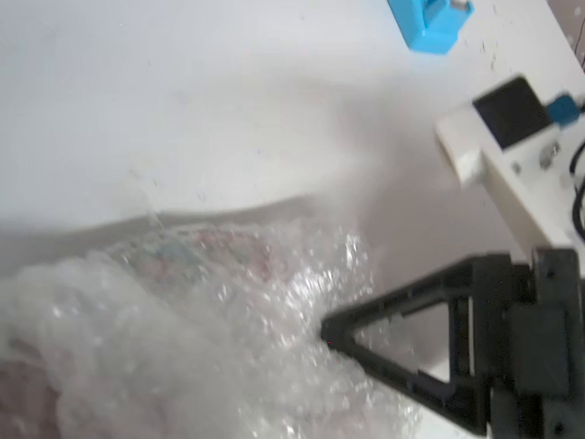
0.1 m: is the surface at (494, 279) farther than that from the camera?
yes
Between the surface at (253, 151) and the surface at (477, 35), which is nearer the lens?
The surface at (253, 151).
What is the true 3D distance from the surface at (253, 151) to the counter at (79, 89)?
Roughly 0.087 m.
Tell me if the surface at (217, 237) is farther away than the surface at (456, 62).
no
